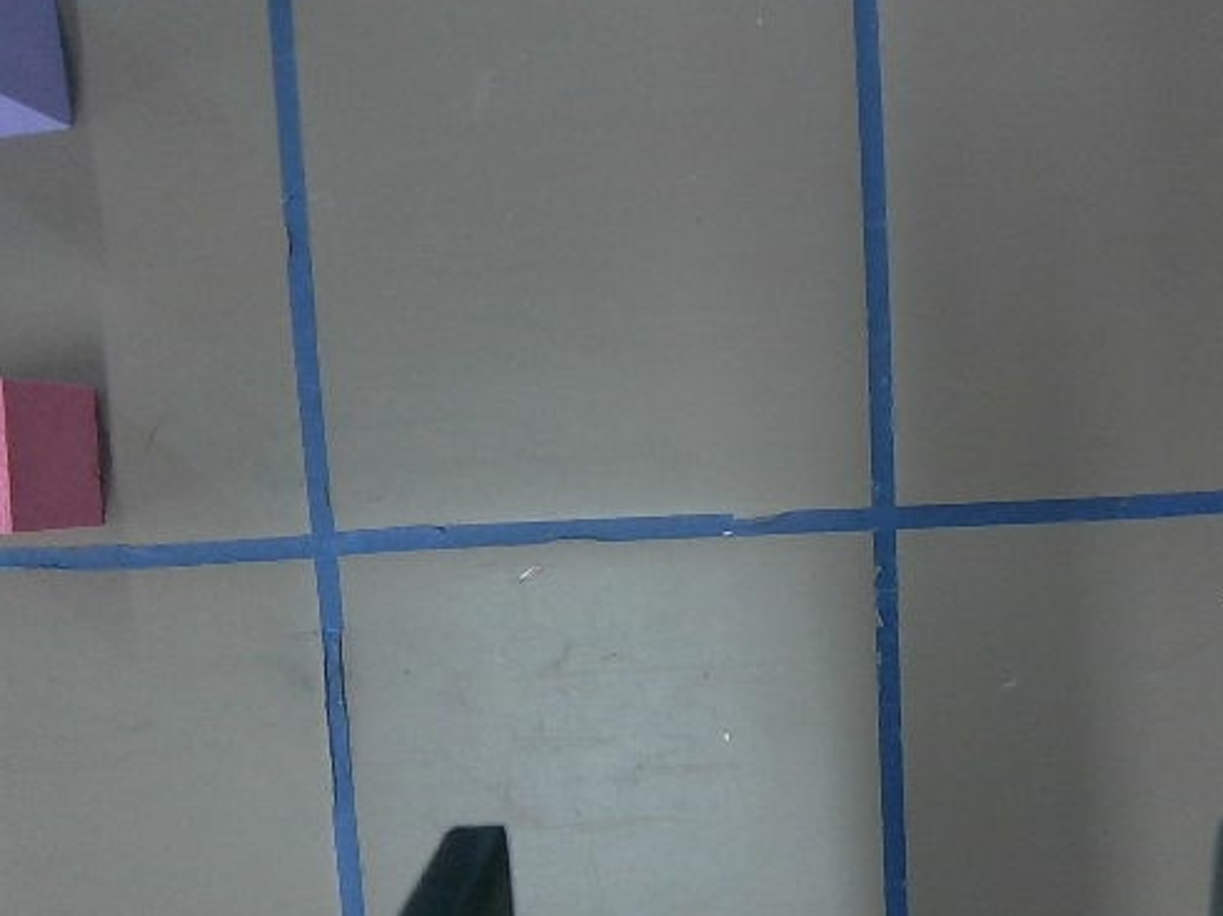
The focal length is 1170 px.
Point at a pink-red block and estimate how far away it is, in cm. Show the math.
Position in the image: (28, 458)
Endpoints: (31, 380), (31, 530)
Apparent size = 530 - 380 = 150 px
Physical size ≈ 5.9 cm
Distance = focal length * physical size / apparent size = 1170 * 5.9 / 150 = 46.0 cm
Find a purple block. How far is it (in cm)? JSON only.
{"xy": [8, 56], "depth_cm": 44.9}
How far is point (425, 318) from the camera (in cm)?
49.1
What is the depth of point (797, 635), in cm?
50.2
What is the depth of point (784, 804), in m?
0.510
